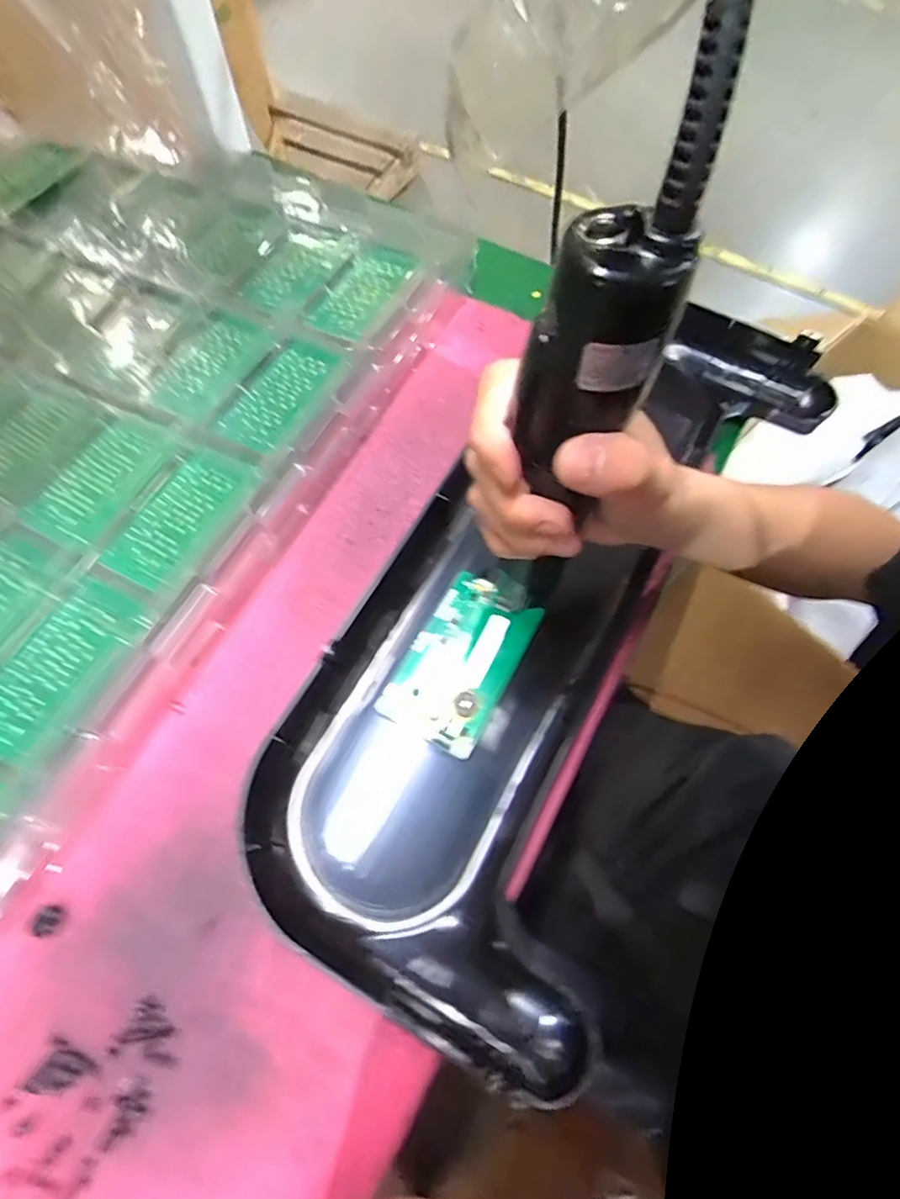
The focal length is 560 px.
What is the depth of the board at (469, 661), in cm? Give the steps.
Edges: (524, 564), (425, 741)
True size ≈ 12.5 cm
Size in the image = sqrt((524 - 425)^2 + (741 - 564)^2) = 203 px
Distance from the camera = focal length * true size / size in the image = 560 * 12.5 / 203 = 34.5 cm
